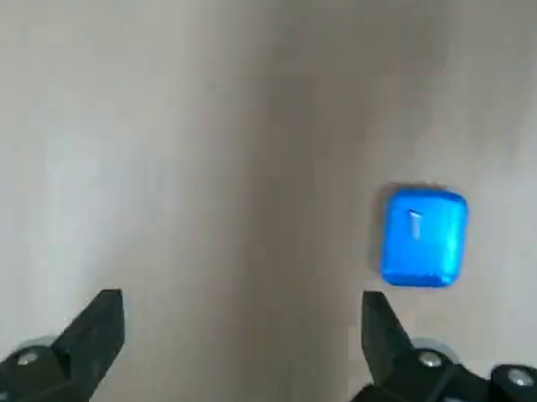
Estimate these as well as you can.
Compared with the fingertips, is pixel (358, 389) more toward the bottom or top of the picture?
bottom
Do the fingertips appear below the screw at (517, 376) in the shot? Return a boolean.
false
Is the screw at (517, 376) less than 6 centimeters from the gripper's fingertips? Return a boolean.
false
